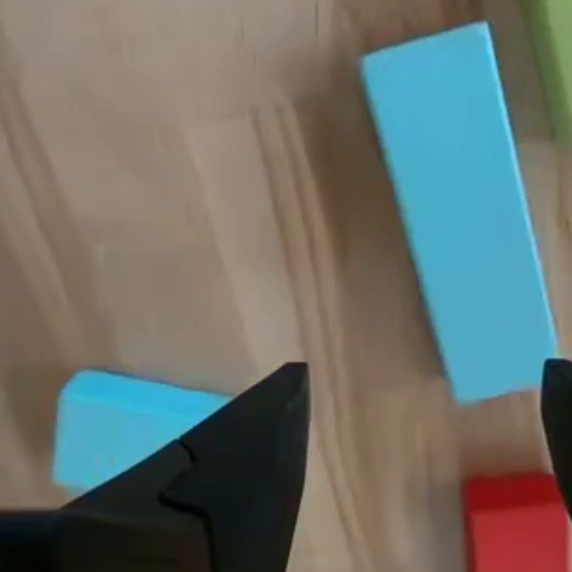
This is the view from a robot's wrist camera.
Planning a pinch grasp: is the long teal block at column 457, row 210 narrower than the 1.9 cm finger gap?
no
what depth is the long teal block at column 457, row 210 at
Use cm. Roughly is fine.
14
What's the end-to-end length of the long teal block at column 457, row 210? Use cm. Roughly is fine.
9
